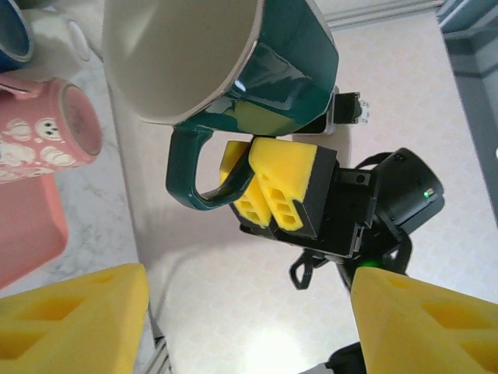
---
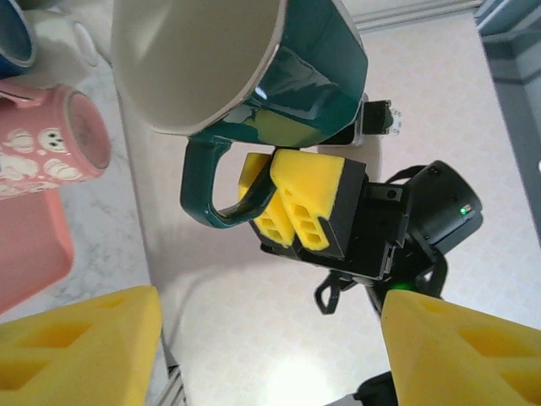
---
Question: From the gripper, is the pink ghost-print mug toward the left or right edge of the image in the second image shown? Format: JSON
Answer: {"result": "left"}

